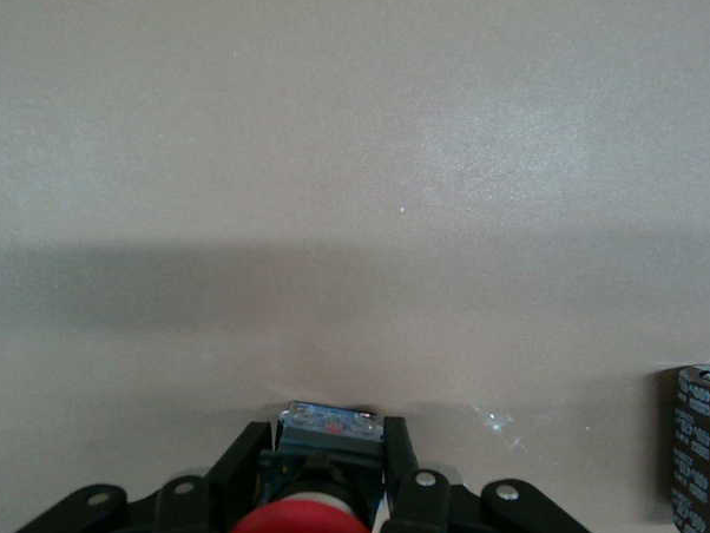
For the red button @ x=300, y=528 and the spot at pixel x=37, y=368, which is farther from the camera?
The spot at pixel x=37, y=368
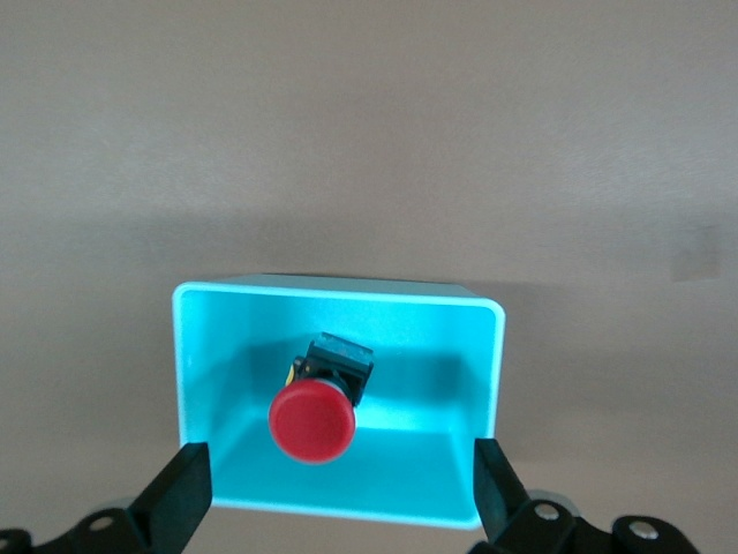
For the bin @ x=340, y=294 and the spot at pixel x=488, y=157, which is farther from the camera?
The spot at pixel x=488, y=157
